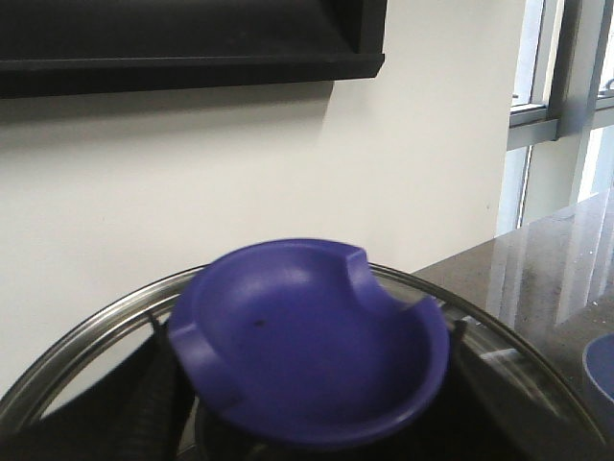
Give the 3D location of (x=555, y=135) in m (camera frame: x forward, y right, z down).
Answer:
(1.551, 0.807, -0.245)

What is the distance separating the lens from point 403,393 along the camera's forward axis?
0.344 ft

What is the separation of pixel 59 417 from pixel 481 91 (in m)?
0.732

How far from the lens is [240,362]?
11.4 centimetres

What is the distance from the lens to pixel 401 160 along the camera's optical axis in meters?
0.639

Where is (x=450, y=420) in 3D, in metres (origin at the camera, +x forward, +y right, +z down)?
(0.102, 0.030, 0.044)

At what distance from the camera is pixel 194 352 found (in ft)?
0.332

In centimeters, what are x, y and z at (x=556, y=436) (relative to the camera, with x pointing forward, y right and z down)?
(6.8, 3.5, 3.2)

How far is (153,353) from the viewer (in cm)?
9.9

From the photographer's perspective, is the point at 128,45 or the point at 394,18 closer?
the point at 128,45

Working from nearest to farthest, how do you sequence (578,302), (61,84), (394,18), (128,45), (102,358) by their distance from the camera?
(102,358) < (61,84) < (128,45) < (394,18) < (578,302)

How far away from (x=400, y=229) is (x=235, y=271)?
569mm

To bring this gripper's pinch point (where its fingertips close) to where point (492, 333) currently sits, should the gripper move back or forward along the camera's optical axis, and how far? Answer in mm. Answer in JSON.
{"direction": "forward", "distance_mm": 61}

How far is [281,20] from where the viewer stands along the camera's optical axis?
1.380 ft

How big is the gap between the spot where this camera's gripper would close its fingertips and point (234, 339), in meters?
0.018

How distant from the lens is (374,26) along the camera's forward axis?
453 mm

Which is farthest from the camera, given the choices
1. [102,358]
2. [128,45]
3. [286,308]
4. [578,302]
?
[578,302]

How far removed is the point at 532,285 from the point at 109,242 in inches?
22.64

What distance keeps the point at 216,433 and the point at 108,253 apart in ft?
0.931

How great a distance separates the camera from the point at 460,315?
0.616ft

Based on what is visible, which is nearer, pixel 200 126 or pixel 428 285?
pixel 428 285

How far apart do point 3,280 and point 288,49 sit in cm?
30.0

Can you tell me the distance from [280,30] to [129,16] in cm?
13.1

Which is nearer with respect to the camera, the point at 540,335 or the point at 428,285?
the point at 428,285

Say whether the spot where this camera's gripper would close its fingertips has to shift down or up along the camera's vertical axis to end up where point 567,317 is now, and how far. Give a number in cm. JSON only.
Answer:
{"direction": "down", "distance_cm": 10.4}

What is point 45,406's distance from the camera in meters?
0.070

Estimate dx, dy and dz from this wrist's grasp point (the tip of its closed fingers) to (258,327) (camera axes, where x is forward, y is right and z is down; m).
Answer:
(0.006, -0.012, -0.003)
